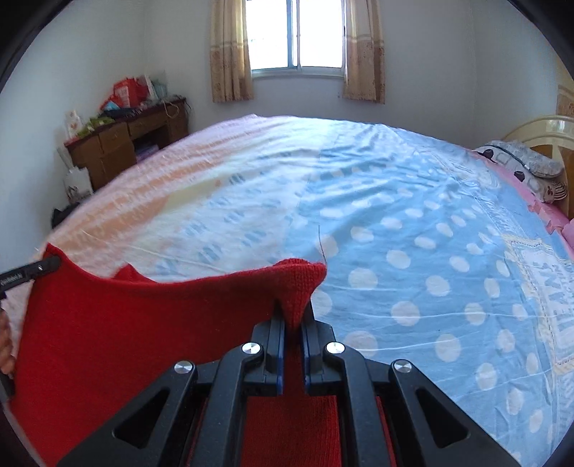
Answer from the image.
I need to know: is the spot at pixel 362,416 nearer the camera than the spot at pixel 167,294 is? Yes.
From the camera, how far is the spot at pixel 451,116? The spot at pixel 451,116 sits about 125.4 cm away.
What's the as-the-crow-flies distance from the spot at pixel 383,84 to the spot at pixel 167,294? About 190.7 cm.
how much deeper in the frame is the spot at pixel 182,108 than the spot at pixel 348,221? 139.9 cm more distance.
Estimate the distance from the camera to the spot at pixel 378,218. 28.5 cm, roughly.
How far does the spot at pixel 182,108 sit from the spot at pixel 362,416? 239.3 cm
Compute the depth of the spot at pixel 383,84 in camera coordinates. The camera is 126.4 cm from the spot at pixel 383,84.
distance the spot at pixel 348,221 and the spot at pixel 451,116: Around 197.3 cm, point to point.
